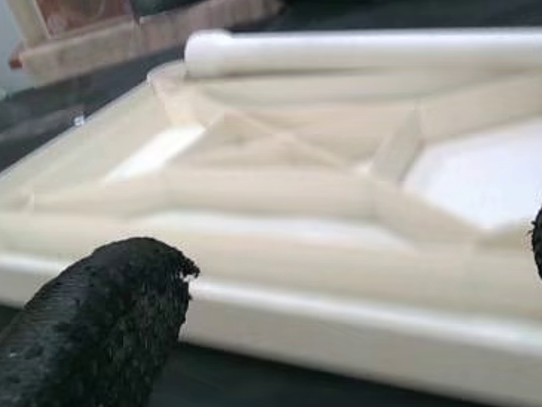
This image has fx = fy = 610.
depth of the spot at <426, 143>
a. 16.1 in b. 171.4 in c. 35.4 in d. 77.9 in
a
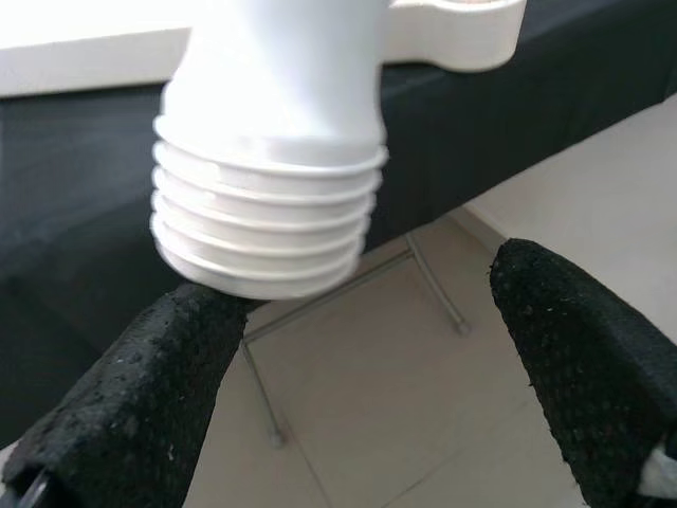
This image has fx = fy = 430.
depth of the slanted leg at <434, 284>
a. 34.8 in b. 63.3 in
a
